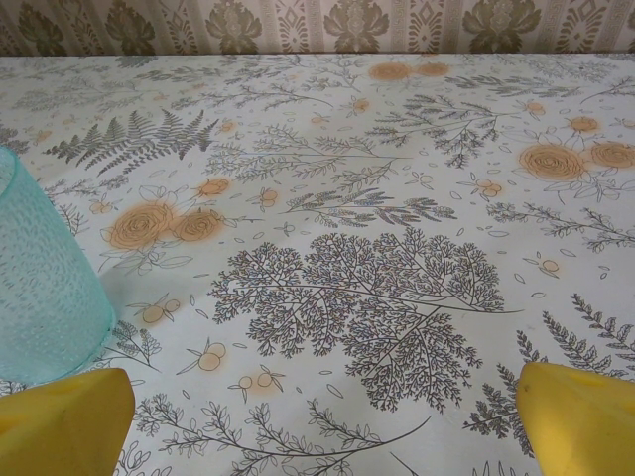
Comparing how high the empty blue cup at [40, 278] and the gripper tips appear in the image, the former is higher.
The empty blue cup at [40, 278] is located 12.7 cm from the end effector's fingertips.
